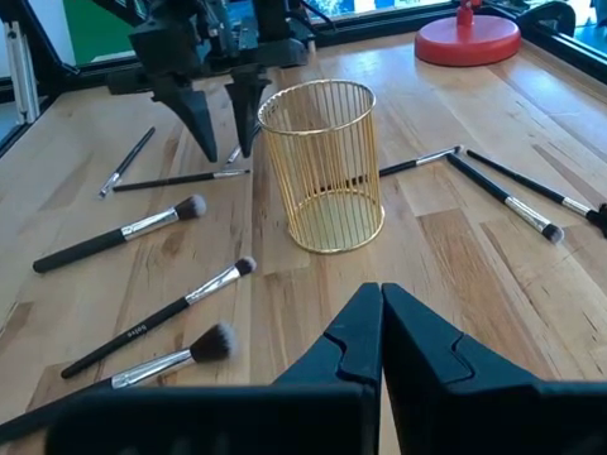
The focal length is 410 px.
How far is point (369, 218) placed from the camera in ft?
1.019

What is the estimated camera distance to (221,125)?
52.6 centimetres

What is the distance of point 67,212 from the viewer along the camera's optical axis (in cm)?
42.5

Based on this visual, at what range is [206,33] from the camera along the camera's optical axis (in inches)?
14.19

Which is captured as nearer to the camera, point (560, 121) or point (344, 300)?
point (344, 300)

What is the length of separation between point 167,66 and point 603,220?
14.15 inches

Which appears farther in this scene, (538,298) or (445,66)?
(445,66)

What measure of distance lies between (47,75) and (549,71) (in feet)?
2.480

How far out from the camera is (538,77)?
19.17 inches

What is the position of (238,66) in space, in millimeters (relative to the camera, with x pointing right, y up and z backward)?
(-58, 147, -384)

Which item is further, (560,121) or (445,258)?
(560,121)

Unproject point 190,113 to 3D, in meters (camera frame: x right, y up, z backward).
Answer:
(-0.107, 0.110, -0.408)

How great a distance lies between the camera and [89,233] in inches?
15.39

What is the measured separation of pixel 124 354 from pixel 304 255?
136 millimetres

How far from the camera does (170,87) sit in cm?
39.3

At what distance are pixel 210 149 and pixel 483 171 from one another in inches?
10.52

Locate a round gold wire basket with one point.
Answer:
(321,164)

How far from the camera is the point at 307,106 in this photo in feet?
1.032
